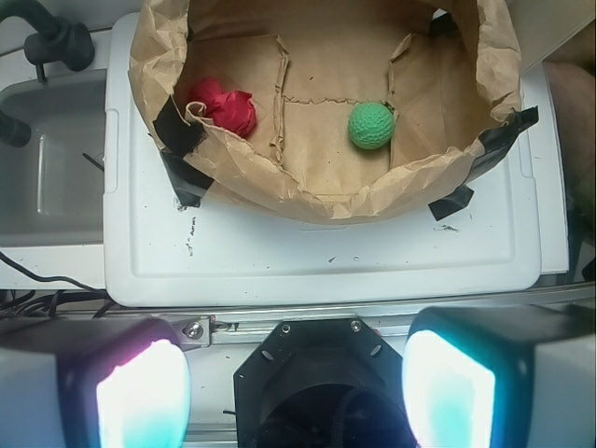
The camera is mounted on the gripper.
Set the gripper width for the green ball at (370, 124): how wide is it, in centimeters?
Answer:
3.8
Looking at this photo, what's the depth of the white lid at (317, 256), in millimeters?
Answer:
283
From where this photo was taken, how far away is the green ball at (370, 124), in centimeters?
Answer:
25.3
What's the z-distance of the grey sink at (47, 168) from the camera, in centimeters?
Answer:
35.3
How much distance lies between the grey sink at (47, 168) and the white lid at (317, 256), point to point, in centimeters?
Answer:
33.9
